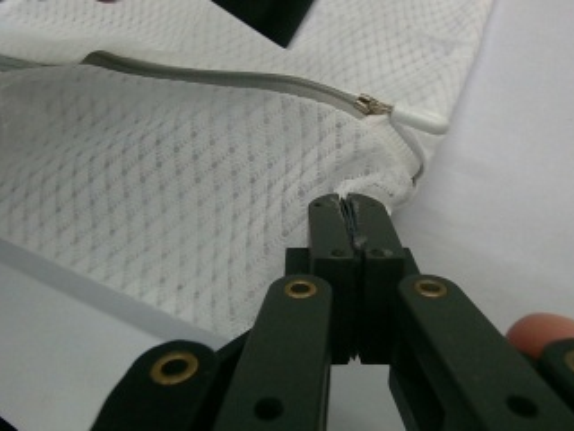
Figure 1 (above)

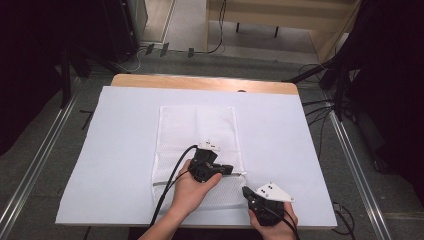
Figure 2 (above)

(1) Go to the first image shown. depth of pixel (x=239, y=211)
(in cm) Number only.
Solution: 12.9
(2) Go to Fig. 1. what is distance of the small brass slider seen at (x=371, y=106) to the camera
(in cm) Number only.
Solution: 11.4
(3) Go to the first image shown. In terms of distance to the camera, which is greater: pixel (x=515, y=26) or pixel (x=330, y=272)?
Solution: pixel (x=515, y=26)
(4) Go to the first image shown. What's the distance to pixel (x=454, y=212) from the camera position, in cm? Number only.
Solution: 14.5
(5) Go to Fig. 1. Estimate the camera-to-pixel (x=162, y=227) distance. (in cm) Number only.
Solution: 13.8
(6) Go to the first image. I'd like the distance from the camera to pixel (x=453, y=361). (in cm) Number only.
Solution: 5.3
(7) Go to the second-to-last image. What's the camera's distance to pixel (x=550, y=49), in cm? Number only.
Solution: 18.5
